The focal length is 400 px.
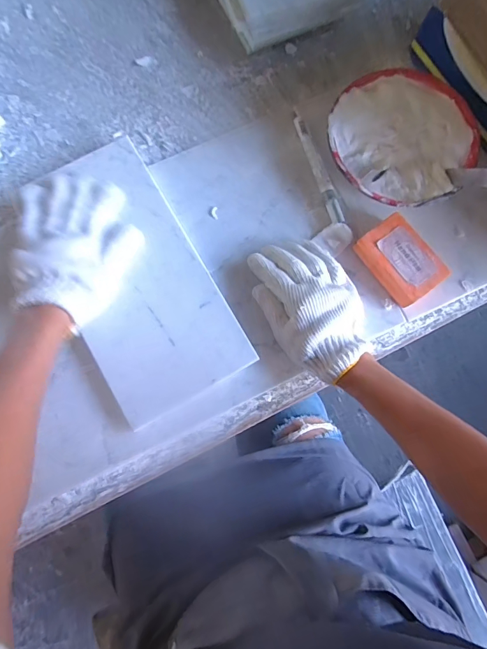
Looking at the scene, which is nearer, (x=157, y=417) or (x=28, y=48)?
(x=157, y=417)

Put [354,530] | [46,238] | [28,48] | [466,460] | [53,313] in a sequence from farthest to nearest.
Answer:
[28,48] > [354,530] > [46,238] > [53,313] > [466,460]

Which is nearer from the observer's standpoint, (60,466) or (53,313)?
(53,313)

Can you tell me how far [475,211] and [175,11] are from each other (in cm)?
47.5

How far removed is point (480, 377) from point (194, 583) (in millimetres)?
1168

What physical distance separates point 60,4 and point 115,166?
0.923 feet

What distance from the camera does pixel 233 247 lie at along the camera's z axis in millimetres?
461

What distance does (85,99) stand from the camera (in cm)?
51.2

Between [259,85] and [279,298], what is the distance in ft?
0.97

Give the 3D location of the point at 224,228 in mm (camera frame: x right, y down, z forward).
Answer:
(-22, -113, 468)

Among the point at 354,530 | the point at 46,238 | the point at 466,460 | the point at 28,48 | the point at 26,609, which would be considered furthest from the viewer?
the point at 26,609

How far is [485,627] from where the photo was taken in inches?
21.94

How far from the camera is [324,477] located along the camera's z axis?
508mm

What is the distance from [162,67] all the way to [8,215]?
0.28 metres

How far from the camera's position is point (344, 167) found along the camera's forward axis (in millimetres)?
438

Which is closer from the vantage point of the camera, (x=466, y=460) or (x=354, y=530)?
(x=466, y=460)

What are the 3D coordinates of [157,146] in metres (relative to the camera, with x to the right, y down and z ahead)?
(-0.108, -0.223, 0.499)

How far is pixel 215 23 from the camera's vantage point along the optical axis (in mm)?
537

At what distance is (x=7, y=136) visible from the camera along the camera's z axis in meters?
0.50

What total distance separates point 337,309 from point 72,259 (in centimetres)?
27.2

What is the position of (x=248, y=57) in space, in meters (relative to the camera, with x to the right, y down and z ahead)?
(0.006, -0.357, 0.531)

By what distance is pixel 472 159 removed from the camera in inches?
17.34

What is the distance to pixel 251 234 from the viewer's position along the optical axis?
0.47 metres
